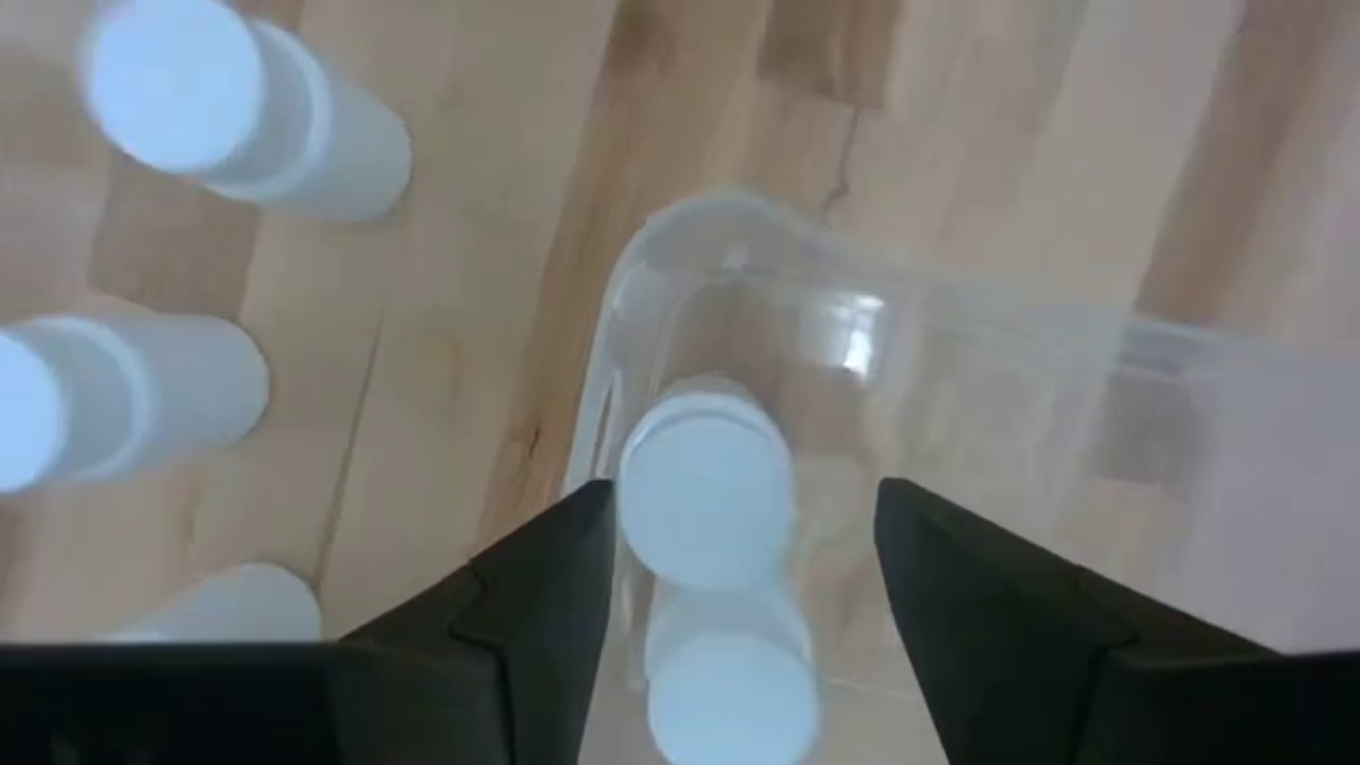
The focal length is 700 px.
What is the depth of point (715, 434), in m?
0.14
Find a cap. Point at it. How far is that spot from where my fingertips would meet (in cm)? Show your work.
Where the fingertips would meet: at (746, 508), depth: about 10.9 cm
Cap: at (173, 64), depth: about 13.4 cm
Forward = object depth - fingertip depth = 13.4 - 10.9 = 2.5 cm
Right of the fingertips: about -11.0 cm
Down from the fingertips: about -8.2 cm
Straight-line distance = sqrt(forward^2 + right^2 + down^2) = sqrt(2.5^2 + (-11.0)^2 + (-8.2)^2) = 13.9 cm
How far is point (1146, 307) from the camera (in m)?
0.21
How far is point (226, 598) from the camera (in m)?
0.20
